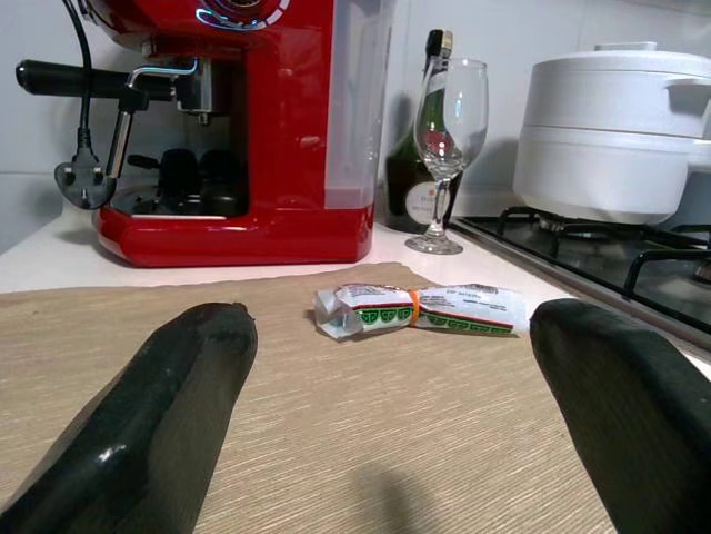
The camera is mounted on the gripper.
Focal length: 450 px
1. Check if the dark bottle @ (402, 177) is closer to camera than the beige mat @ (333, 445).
no
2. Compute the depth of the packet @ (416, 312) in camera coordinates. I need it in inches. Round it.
12 inches
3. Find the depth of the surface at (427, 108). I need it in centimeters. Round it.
48 centimeters
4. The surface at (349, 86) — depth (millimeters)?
384 millimeters
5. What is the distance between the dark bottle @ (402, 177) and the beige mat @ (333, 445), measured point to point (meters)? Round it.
0.42 meters
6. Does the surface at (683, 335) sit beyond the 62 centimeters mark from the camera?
no
